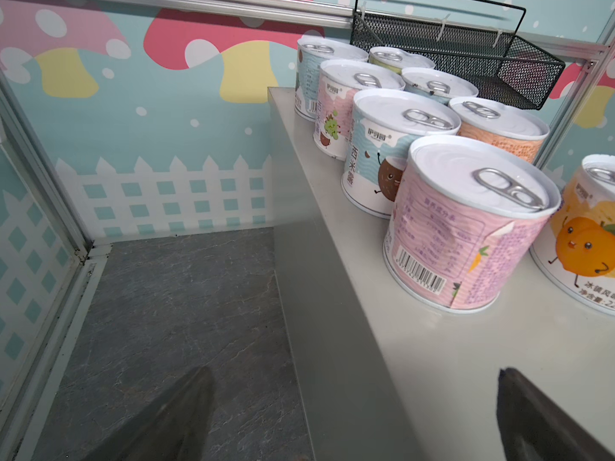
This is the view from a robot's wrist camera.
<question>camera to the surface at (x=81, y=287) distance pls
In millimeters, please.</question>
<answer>595</answer>
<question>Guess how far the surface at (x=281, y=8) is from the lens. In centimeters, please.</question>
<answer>47.0</answer>
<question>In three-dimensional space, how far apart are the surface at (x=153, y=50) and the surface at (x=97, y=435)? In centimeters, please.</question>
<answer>52.5</answer>
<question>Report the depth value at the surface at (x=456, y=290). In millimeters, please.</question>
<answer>133</answer>
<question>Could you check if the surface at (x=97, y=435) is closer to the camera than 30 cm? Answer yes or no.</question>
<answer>No.</answer>
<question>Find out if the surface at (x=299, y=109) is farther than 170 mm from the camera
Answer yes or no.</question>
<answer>Yes.</answer>
